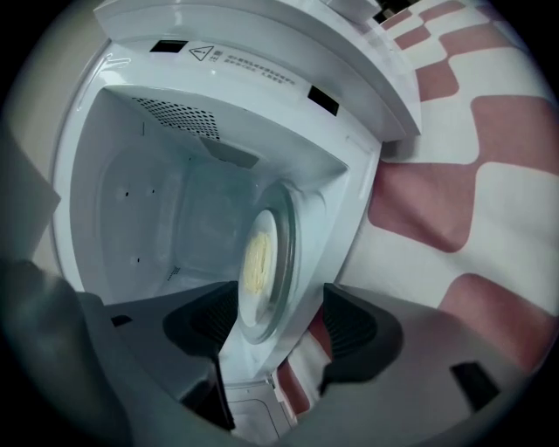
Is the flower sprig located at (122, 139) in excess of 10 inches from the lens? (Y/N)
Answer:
I can't find the flower sprig in this picture.
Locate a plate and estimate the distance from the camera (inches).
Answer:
(261, 261), 6 inches
